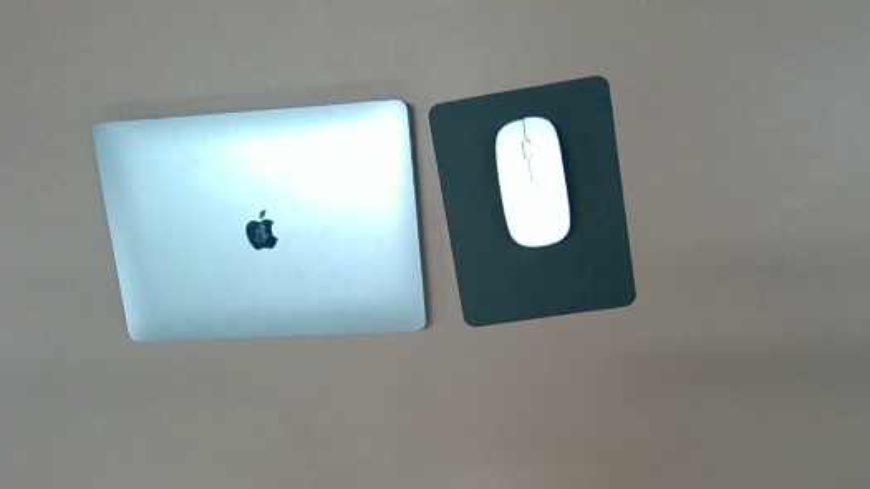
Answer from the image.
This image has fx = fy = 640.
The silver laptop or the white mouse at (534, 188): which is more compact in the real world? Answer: the white mouse
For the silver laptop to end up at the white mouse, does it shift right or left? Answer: right
